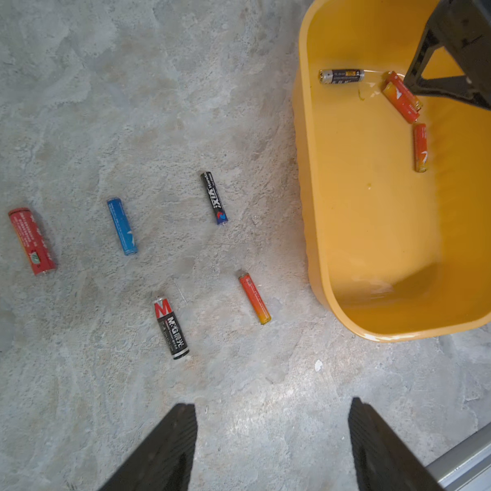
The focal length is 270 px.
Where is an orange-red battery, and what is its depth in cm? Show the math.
Pixel: (246, 280)
Opposite edges: (242, 275), (267, 322)
Size in pixels = √((267 - 242)² + (322 - 275)²) = 53 px
Real size ≈ 4.2 cm
Distance = focal length × real size / size in pixels = 270 × 4.2 / 53 = 21.4 cm
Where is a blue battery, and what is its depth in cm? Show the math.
Pixel: (115, 203)
Opposite edges: (113, 198), (131, 254)
Size in pixels = √((131 - 113)² + (254 - 198)²) = 59 px
Real size ≈ 4.3 cm
Distance = focal length × real size / size in pixels = 270 × 4.3 / 59 = 19.7 cm
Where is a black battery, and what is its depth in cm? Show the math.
Pixel: (167, 318)
Opposite edges: (158, 299), (182, 356)
Size in pixels = √((182 - 158)² + (356 - 299)²) = 62 px
Real size ≈ 4.6 cm
Distance = focal length × real size / size in pixels = 270 × 4.6 / 62 = 20.0 cm
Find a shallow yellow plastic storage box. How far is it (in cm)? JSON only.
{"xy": [409, 237], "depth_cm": 26.7}
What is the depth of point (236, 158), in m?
0.241
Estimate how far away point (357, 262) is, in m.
0.255
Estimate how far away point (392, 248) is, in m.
0.262
